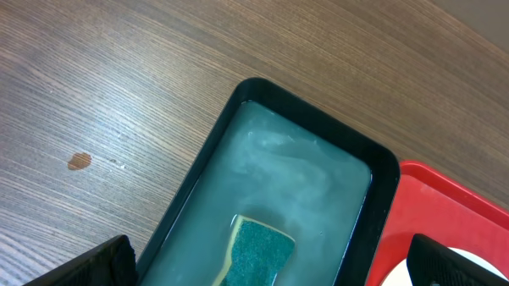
[request] From where the fingers are now, what move reaches the black tray seen at (x=257, y=90)? Give all three directions. Measure in millimeters. Roughly is fine. Just the number. Count right and down and forward as positive.
[reply] [-14, -8, +204]
[request] How far does the TCP still need to travel forward to reach the level of the red tray seen at (x=439, y=210)? Measure in millimeters. Roughly is fine. Just the number.
[reply] 192
[request] how much do we shift the wrist sideways to center the fingers on the green sponge seen at (x=260, y=245)
Measure in millimeters. Roughly is fine. Just the number. Use signs: + is right.
[reply] -9
[request] Operator check: the red tray seen at (x=439, y=210) left or right of TCP?
[reply] right
